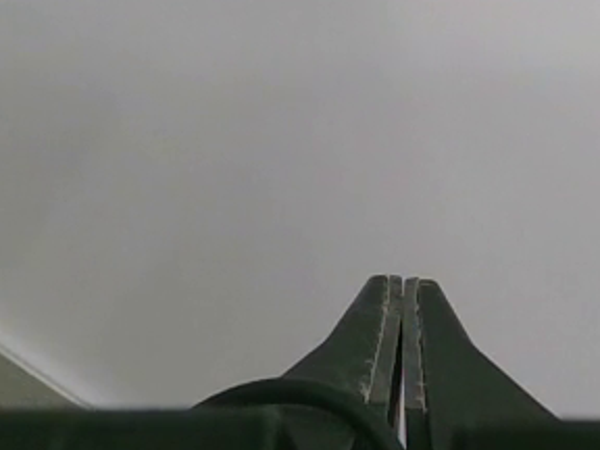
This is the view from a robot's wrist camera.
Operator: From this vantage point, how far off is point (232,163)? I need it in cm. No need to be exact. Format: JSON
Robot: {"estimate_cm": 56}
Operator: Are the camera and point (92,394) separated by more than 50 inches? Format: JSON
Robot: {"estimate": false}
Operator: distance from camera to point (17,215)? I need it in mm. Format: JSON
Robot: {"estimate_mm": 631}
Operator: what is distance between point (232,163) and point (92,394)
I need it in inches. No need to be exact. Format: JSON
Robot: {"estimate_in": 10}
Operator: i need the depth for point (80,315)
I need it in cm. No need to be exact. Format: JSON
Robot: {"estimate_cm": 66}
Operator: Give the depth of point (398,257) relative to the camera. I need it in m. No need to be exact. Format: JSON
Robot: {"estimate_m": 0.56}
